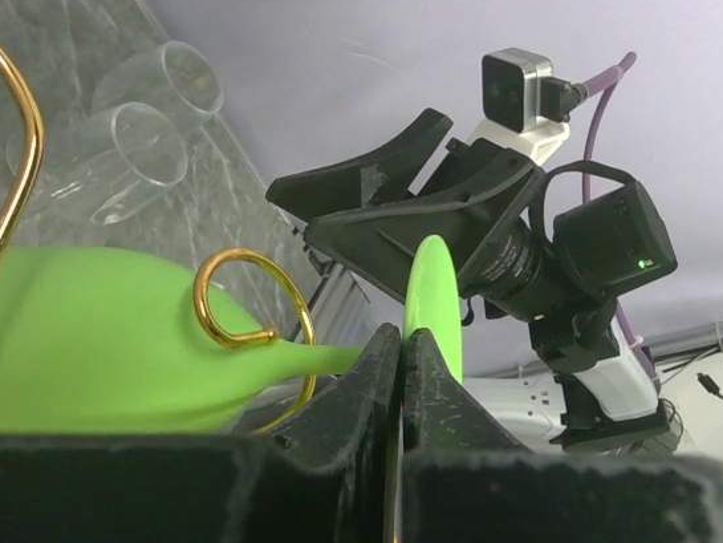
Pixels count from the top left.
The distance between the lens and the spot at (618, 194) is 34.3cm.
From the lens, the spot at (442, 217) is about 29.2cm away.
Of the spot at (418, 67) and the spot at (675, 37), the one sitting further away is the spot at (418, 67).
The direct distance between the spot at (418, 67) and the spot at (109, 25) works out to 34.1cm.
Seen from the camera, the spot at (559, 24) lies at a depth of 61.6cm.
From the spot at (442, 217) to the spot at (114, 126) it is 22.1cm.
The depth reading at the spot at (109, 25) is 64.0cm.
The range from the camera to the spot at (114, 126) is 37.5cm.
